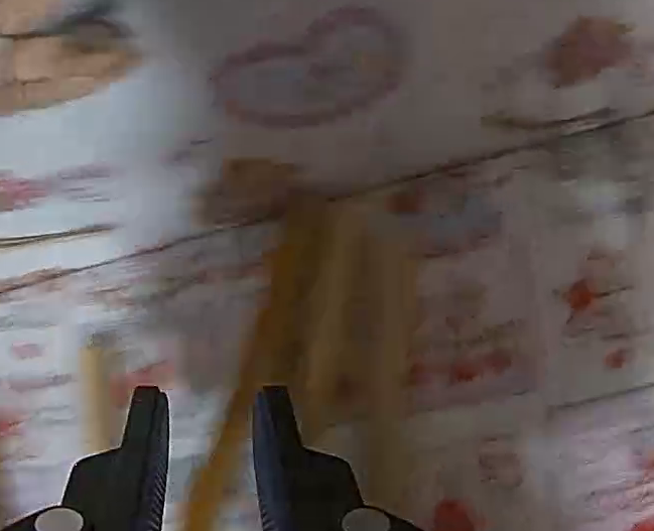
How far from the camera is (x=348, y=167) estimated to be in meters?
0.137

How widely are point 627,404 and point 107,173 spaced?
0.400ft

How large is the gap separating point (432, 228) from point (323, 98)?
0.150 feet

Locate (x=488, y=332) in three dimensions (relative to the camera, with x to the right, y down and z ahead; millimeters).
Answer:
(36, 15, 134)

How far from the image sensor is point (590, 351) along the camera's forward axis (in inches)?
5.07

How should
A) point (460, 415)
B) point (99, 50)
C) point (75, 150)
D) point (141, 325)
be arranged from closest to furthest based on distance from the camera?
point (99, 50), point (75, 150), point (460, 415), point (141, 325)

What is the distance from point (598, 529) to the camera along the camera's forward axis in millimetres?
115

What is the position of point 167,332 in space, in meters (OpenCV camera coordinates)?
(-0.039, 0.017, 0.148)

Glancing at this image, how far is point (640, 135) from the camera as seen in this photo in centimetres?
14.0

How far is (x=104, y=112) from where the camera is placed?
0.330ft

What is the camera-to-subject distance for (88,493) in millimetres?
87

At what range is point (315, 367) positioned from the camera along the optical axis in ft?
0.448

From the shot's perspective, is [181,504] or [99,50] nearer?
[99,50]

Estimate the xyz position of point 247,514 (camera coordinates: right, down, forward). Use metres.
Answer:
(-0.016, 0.056, 0.130)

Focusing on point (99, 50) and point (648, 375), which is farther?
point (648, 375)

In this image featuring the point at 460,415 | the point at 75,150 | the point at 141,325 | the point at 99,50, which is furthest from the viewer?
the point at 141,325

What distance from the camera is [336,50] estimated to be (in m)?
0.101

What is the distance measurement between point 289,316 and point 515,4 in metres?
0.084

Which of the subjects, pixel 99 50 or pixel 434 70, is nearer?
pixel 99 50

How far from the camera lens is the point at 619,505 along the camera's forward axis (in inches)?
4.57

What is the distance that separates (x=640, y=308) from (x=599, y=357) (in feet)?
0.050

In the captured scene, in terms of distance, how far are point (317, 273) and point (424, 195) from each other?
0.032 metres

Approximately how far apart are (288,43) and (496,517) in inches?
4.00
